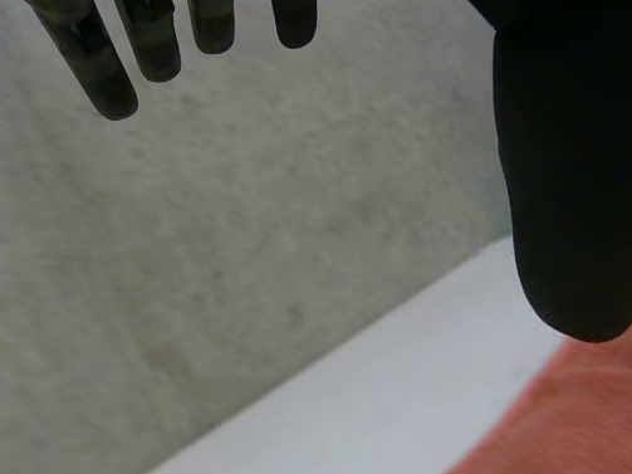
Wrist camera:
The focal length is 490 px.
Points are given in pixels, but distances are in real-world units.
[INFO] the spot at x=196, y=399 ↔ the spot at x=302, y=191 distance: 31.8 cm
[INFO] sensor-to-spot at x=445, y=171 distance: 87.3 cm
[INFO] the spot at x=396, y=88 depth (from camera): 85.2 cm
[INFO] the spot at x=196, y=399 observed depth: 60.0 cm
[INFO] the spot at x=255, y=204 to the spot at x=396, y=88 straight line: 35.0 cm
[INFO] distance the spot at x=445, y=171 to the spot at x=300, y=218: 30.9 cm
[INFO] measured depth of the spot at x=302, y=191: 72.5 cm
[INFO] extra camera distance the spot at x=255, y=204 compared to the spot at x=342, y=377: 11.6 cm
